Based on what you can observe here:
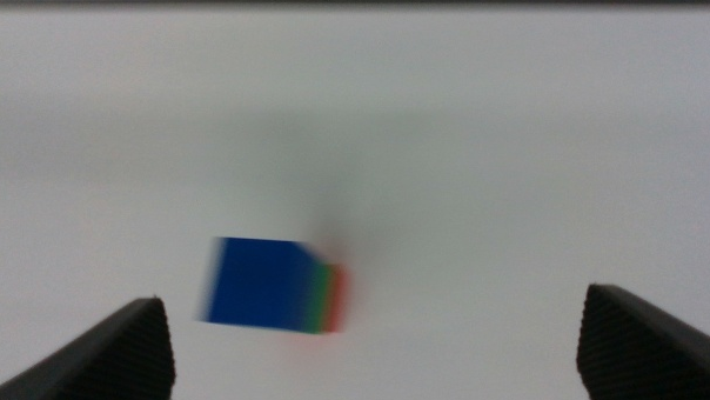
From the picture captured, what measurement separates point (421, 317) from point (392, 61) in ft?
0.810

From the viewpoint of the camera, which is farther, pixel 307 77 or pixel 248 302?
pixel 307 77

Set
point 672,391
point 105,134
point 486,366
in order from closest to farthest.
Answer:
1. point 672,391
2. point 486,366
3. point 105,134

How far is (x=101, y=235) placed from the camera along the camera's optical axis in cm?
47.4

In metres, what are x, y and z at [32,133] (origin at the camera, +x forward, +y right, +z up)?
(0.517, -0.314, 0.065)

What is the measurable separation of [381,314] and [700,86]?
34.0cm

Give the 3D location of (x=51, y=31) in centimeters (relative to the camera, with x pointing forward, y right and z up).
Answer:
(56.0, -32.0, 17.7)

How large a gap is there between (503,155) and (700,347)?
1.262 feet

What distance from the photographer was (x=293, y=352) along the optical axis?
0.425 metres

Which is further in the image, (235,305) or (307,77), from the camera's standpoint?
(307,77)

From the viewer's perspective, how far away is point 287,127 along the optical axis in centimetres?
49.9

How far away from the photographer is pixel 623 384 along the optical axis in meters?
0.105

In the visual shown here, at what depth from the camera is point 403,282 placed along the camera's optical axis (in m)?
0.434

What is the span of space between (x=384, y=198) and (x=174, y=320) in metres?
0.206

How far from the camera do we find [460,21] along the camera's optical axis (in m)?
0.525

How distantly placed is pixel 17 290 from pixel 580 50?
0.551m

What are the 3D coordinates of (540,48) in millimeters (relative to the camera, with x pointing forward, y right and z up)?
(502, 173, 141)

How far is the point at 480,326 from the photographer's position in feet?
1.370

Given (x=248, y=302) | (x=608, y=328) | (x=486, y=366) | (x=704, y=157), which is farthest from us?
(x=704, y=157)

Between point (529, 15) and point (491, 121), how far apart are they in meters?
0.121

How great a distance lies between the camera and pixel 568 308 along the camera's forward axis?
416mm

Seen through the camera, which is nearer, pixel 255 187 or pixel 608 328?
pixel 608 328

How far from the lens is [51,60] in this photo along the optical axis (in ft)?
1.787
